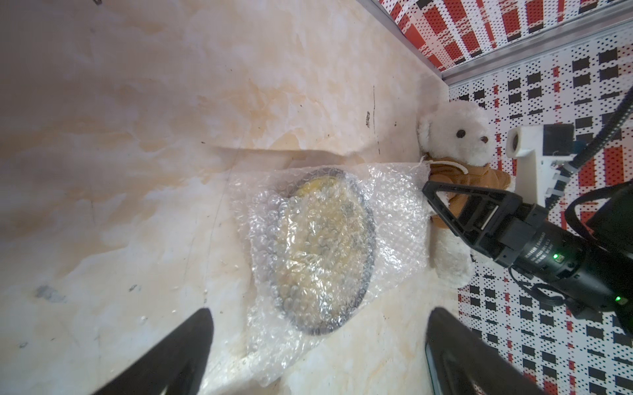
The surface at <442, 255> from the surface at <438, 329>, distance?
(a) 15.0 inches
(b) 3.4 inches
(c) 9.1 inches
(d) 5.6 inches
a
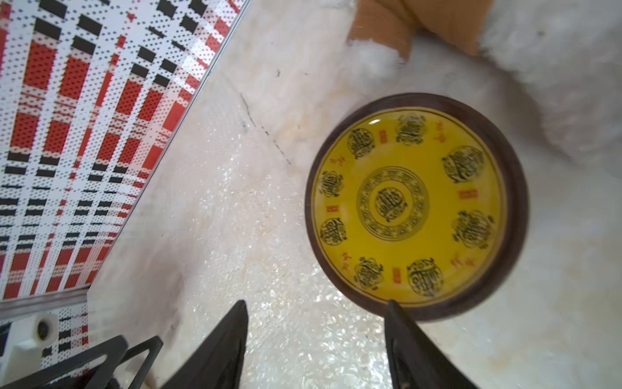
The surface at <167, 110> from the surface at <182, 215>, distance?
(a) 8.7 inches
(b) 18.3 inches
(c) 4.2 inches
a
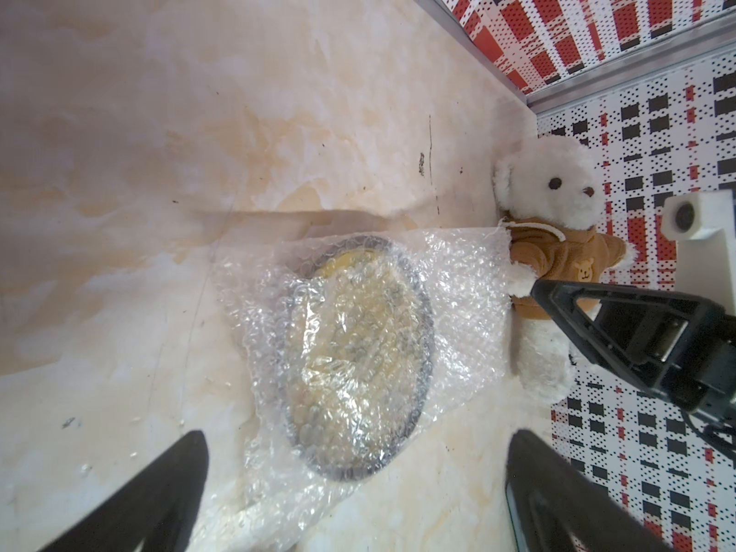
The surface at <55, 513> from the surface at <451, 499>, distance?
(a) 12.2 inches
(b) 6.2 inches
a
